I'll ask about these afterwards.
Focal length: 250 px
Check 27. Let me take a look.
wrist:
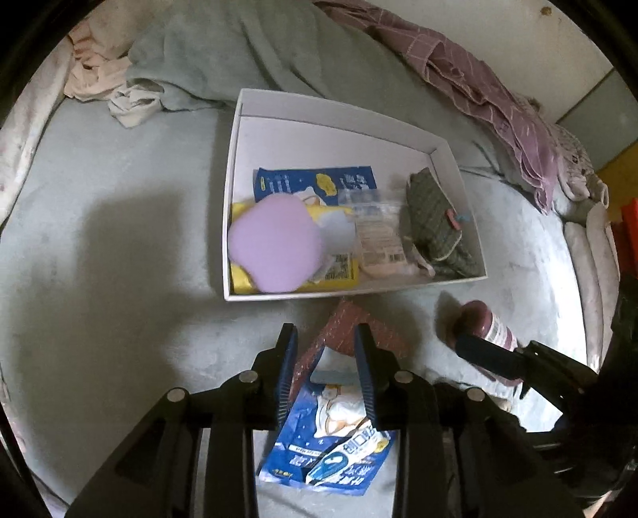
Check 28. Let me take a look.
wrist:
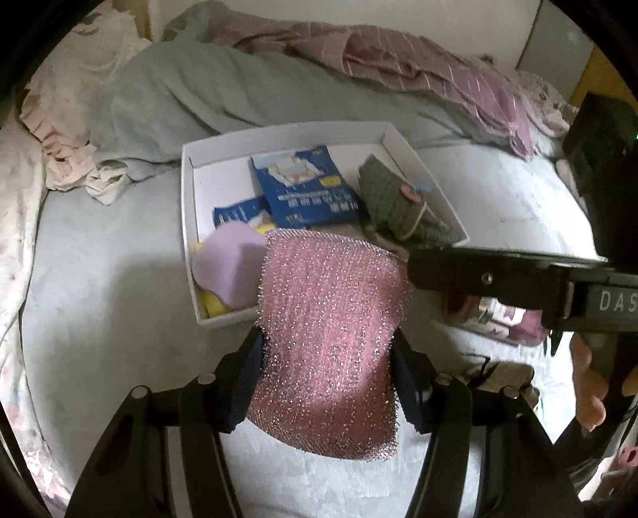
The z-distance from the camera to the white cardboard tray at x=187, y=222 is 18.4 cm.
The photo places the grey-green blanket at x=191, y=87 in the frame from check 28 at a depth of 20.0 cm.
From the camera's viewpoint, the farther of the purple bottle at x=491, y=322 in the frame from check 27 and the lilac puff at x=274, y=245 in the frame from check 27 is the purple bottle.
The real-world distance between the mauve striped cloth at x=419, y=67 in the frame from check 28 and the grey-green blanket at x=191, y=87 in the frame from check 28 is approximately 31.6 cm.
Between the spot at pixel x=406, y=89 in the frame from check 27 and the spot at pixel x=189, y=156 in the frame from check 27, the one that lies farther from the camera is the spot at pixel x=406, y=89 in the frame from check 27.
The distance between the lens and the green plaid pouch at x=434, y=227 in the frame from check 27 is 20.5 cm.
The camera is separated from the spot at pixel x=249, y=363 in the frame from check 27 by 16.5 cm.
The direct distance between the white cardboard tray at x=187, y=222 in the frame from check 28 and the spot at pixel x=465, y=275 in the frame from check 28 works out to 20.3 cm.
